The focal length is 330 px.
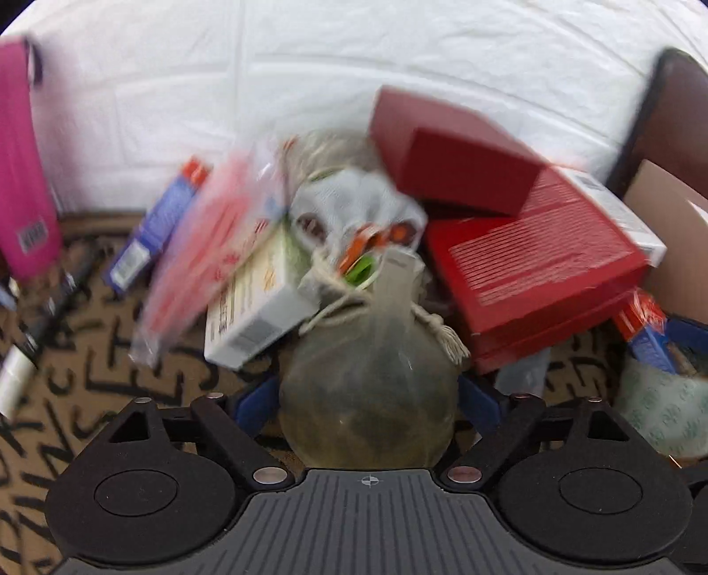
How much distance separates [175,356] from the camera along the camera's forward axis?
0.16m

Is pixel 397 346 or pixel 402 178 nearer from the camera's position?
pixel 397 346

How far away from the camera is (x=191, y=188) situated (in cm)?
18.0

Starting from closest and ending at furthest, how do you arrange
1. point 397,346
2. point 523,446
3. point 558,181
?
point 523,446, point 397,346, point 558,181

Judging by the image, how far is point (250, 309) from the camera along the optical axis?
13.4cm

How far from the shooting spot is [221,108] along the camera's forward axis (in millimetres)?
182

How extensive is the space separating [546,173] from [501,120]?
2.57 inches

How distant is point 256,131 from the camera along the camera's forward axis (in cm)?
20.0

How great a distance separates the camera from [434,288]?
0.15 meters

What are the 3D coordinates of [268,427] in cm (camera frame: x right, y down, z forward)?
(-4.7, 5.9, 14.3)

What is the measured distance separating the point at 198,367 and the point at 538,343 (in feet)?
0.56

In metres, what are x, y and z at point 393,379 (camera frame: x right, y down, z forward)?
(0.008, 0.026, 0.106)

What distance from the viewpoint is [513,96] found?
19.0 centimetres

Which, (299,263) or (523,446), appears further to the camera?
(299,263)

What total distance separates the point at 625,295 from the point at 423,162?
123mm

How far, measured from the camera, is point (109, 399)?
129mm

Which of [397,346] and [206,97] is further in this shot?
[206,97]

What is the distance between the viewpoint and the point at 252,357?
6.08 inches

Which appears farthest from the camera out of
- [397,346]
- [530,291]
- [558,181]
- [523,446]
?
[558,181]

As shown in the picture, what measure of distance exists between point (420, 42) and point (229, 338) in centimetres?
20.6

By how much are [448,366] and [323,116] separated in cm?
17.9

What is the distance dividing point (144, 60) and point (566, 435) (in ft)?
0.96

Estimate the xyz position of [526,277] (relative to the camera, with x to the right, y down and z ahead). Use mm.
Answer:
(69, -10, 132)
